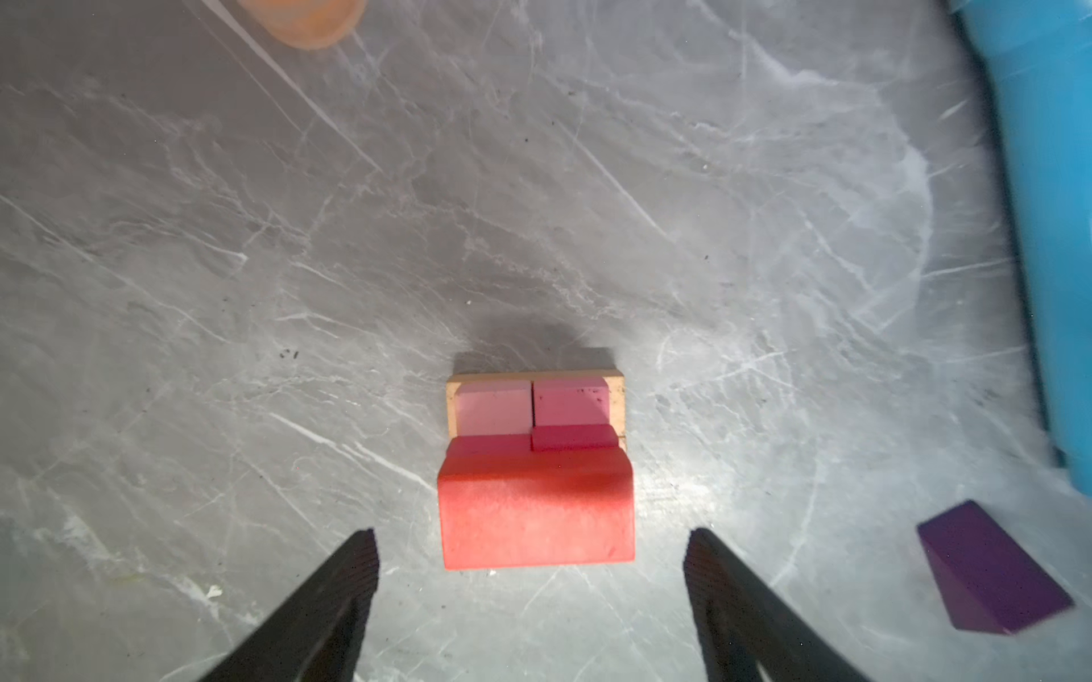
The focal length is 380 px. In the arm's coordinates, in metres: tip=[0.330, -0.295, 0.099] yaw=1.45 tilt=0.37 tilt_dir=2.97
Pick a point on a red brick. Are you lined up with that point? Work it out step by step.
Red brick: pixel (534, 515)
Where the gripper would land: (527, 506)
Error right in the picture ~ 0.002 m
Error up in the picture ~ -0.003 m
Picture right, in the arm's axes = (cos(yaw), sin(yaw)) = (cos(1.45), sin(1.45)) = (0.121, 0.993)
Picture up, in the arm's axes = (-sin(yaw), cos(yaw)) = (-0.993, 0.121)
Move = error right * picture right + error up * picture up = 0.002 * (0.121, 0.993) + (-0.003) * (-0.993, 0.121) = (0.003, 0.002) m
Target = tip + move = (0.330, -0.295) + (0.003, 0.002) = (0.333, -0.293) m
Distance to move = sqrt(0.003**2 + 0.002**2) = 0.004 m
Lined up (within 0.02 m)? 0.004 < 0.02, so yes
